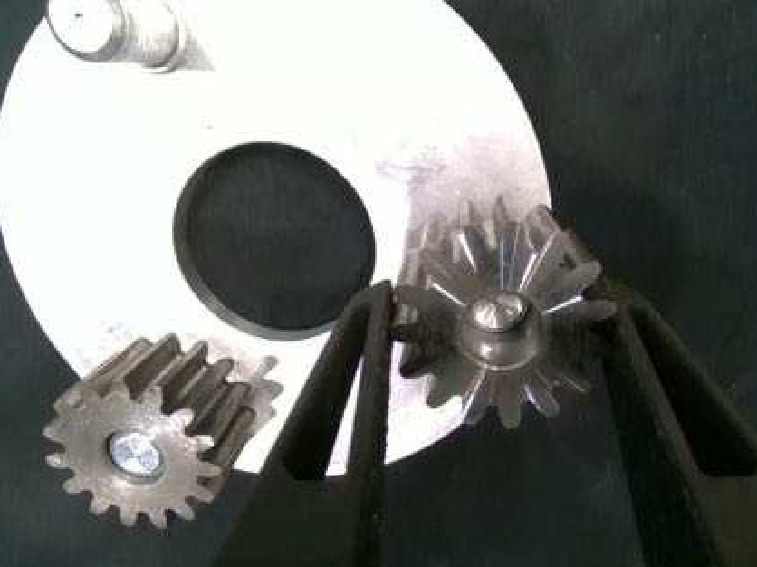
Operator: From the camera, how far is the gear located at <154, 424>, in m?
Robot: roughly 0.132 m
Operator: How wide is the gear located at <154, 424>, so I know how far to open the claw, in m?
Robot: roughly 0.038 m
